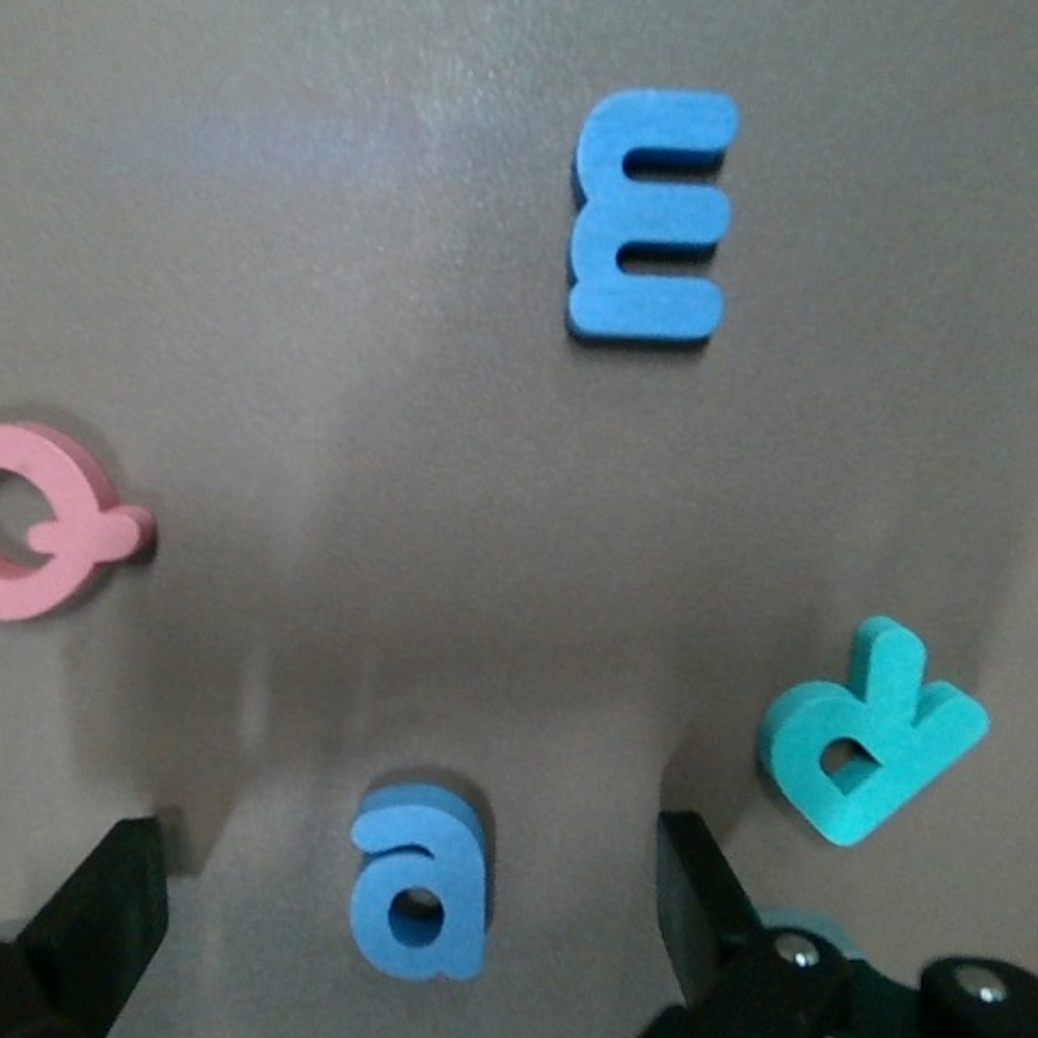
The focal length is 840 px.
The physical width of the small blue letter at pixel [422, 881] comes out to 0.021 m.
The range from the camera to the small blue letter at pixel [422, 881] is 0.138 m.
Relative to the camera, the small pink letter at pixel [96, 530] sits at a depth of 0.135 m.
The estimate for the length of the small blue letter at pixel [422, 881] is 0.032 m.
